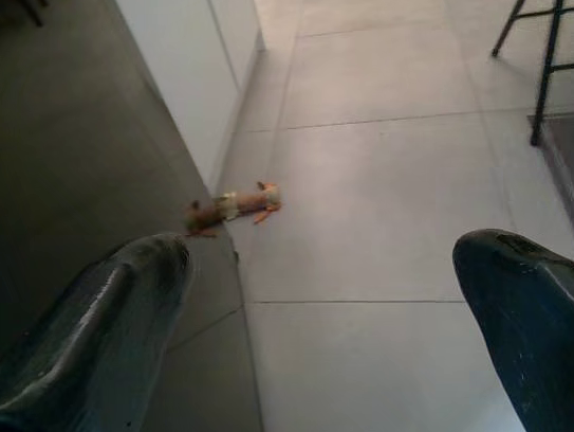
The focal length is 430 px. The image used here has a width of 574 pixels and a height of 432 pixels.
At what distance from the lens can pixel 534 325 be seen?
72 mm

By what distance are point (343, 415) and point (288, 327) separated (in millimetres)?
201

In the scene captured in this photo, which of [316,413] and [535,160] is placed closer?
[316,413]

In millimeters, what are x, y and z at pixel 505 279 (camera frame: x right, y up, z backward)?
(41, -12, -79)

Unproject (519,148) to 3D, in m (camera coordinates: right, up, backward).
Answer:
(0.592, 0.171, -1.069)

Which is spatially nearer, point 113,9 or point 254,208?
point 113,9

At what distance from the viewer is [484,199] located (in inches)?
38.96

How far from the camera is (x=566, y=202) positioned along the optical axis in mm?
937

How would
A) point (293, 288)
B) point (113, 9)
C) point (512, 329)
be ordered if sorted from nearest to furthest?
point (512, 329) < point (113, 9) < point (293, 288)

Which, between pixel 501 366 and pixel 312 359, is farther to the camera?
pixel 312 359

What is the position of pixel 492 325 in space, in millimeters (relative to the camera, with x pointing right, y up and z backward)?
(42, -22, -86)

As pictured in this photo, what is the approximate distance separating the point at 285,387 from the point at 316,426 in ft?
0.298

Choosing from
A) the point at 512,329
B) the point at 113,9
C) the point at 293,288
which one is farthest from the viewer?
the point at 293,288

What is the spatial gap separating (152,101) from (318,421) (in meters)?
0.689

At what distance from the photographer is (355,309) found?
0.893m

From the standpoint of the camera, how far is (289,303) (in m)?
0.934

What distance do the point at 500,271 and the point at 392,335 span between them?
2.678 ft

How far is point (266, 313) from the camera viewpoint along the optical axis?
0.930 metres

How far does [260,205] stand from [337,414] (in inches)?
21.48

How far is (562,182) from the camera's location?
0.971 metres

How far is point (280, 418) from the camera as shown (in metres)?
0.811

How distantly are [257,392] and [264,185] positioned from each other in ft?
1.771

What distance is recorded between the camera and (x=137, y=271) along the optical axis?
79 millimetres
